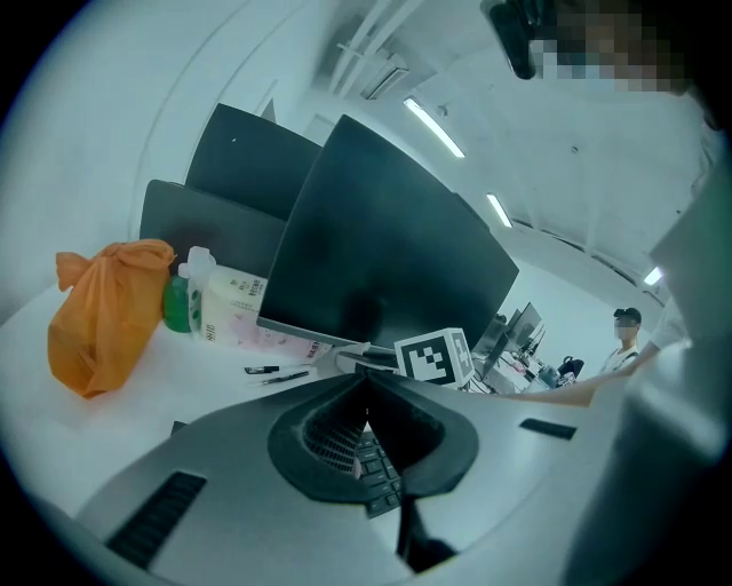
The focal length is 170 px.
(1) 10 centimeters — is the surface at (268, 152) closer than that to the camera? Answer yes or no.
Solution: no
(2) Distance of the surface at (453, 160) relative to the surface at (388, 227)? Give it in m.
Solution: About 3.880 meters, straight-line.
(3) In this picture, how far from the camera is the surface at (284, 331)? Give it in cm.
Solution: 26.0 centimeters or so.
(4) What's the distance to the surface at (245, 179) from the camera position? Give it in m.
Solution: 0.333 meters or so.
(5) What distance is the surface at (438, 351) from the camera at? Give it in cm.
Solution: Its depth is about 17.6 centimeters.
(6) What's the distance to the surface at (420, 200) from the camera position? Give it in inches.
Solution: Depth: 9.4 inches.
